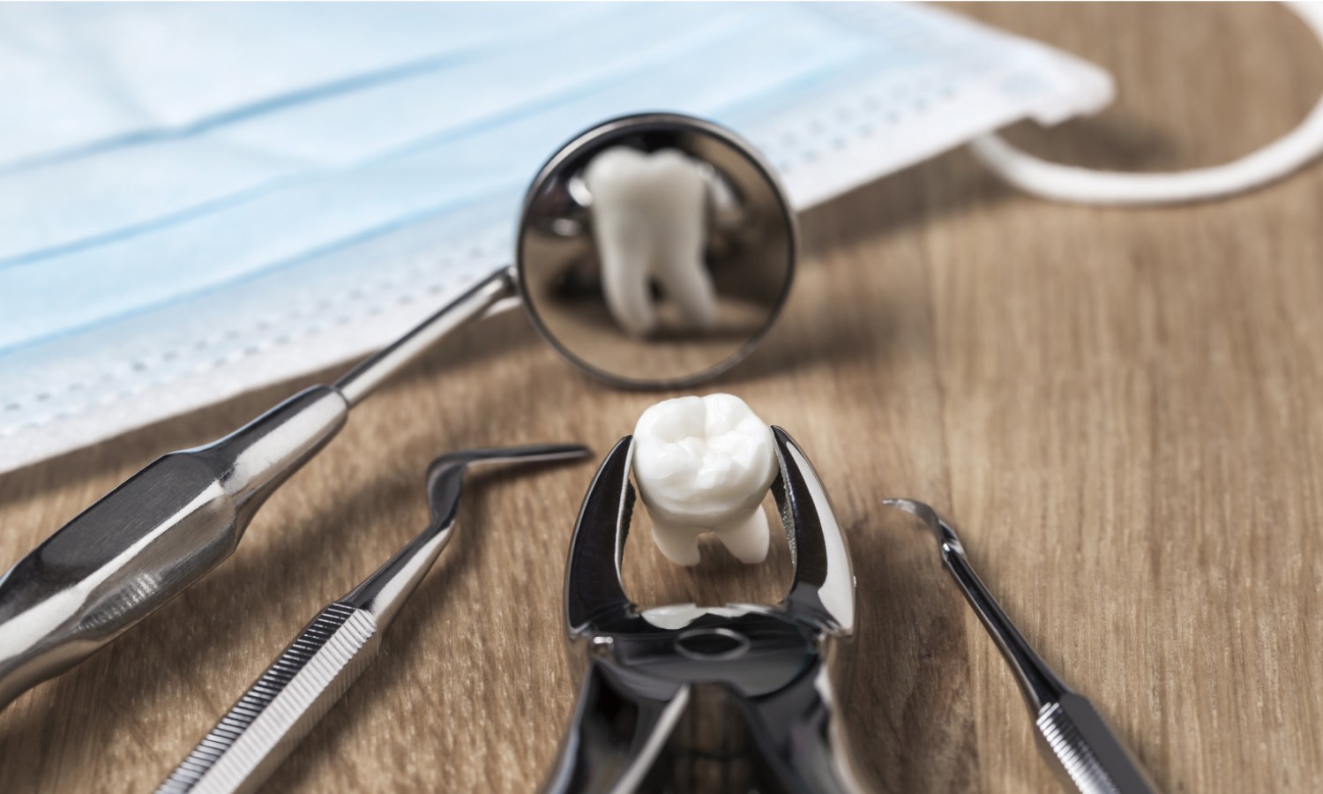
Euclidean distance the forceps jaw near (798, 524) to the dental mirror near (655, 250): 3.7 centimetres
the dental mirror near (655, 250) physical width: 2.4 centimetres
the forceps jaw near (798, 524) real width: 2.0 centimetres
